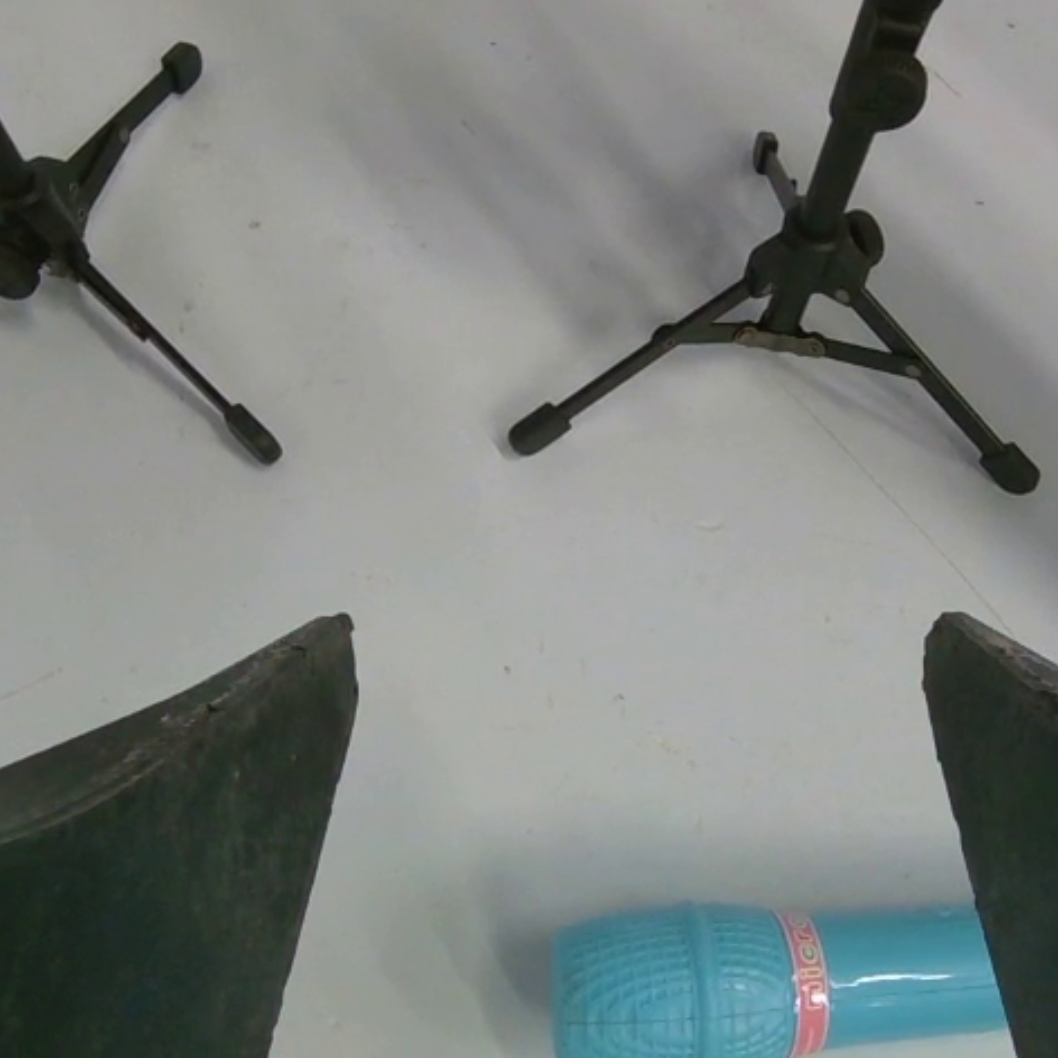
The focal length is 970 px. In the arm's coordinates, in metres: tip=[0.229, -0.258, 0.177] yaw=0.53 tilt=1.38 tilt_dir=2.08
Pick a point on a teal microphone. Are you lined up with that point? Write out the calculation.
Teal microphone: at (693, 980)
Where the gripper would land if lowered straight down: (580, 849)
Gap right in the picture ≈ 0.027 m
Gap up in the picture ≈ -0.038 m
Picture right, in the arm's axes = (cos(yaw), sin(yaw)) = (cos(0.53), sin(0.53)) = (0.863, 0.506)
Picture up, in the arm's axes = (-sin(yaw), cos(yaw)) = (-0.506, 0.863)
Move = gap right · picture right + gap up · picture up = 0.027 · (0.863, 0.506) + (-0.038) · (-0.506, 0.863) = (0.043, -0.019) m
New position = tip + move = (0.229, -0.258) + (0.043, -0.019) = (0.272, -0.277) m
Distance to move = √(0.043² + (-0.019)²) = 0.047 m
Lined up (within 0.02 m)? 0.047 ≥ 0.02, so no
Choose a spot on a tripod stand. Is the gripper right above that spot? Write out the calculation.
Tripod stand: at (19, 227)
Where the gripper would land if lowered straight down: (580, 849)
Gap right in the picture ≈ -0.206 m
Gap up in the picture ≈ 0.197 m
Picture right, in the arm's axes = (cos(yaw), sin(yaw)) = (cos(0.53), sin(0.53)) = (0.863, 0.506)
Picture up, in the arm's axes = (-sin(yaw), cos(yaw)) = (-0.506, 0.863)
Move = gap right · picture right + gap up · picture up = -0.206 · (0.863, 0.506) + 0.197 · (-0.506, 0.863) = (-0.277, 0.066) m
New position = tip + move = (0.229, -0.258) + (-0.277, 0.066) = (-0.048, -0.192) m
Distance to move = √((-0.277)² + 0.066²) = 0.285 m
Lined up (within 0.02 m)? 0.285 ≥ 0.02, so no
